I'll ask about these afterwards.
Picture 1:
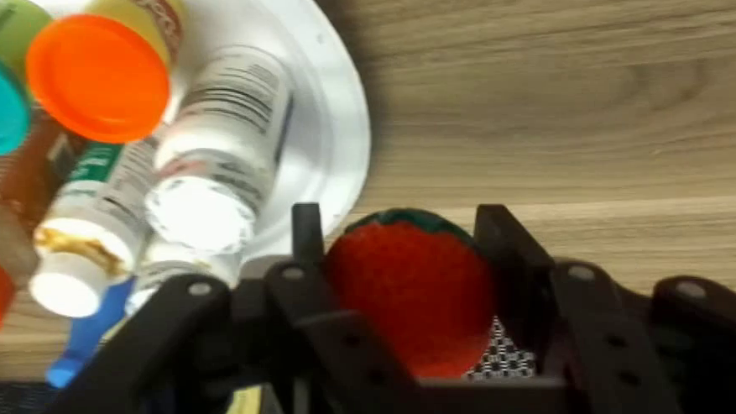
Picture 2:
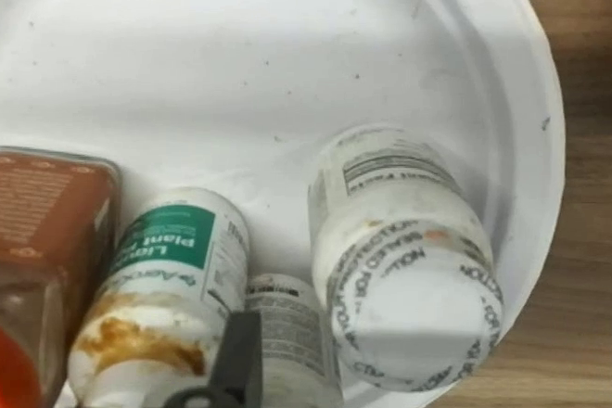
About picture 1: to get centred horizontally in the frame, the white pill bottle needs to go right.
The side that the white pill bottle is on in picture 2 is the right.
